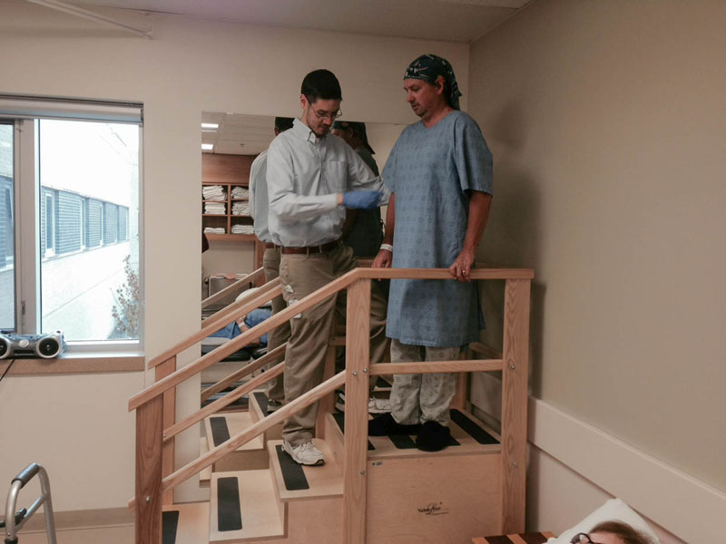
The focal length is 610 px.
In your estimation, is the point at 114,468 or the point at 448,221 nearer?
the point at 448,221

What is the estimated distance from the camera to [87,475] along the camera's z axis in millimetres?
3000

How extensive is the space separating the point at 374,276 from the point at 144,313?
55.1 inches

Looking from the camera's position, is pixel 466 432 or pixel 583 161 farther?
pixel 466 432

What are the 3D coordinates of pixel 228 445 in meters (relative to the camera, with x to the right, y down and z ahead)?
(-0.49, 0.63, 2.21)

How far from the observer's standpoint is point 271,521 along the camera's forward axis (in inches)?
93.7

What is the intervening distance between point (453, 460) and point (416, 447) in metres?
0.15

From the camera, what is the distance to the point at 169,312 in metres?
2.98

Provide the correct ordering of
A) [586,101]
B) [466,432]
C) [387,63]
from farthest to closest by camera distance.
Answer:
[387,63], [466,432], [586,101]

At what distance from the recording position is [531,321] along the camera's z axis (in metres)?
2.57

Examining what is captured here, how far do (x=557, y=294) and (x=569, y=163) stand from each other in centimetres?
51

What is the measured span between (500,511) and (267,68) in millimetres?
2278

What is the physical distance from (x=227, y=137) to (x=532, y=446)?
1978 millimetres

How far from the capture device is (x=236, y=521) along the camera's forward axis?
7.78 ft

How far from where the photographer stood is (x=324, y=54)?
305 cm

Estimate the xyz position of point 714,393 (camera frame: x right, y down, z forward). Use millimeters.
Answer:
(951, 330, 1646)

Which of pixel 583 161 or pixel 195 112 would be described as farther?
pixel 195 112

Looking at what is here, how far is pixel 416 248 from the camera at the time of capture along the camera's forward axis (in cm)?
243

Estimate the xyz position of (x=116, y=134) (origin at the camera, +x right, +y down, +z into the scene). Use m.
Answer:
(-1.26, -0.70, 3.11)

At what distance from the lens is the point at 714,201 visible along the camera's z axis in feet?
5.39

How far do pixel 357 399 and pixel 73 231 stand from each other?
6.11ft

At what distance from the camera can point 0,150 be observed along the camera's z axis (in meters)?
2.99

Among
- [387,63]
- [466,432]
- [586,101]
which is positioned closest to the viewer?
[586,101]
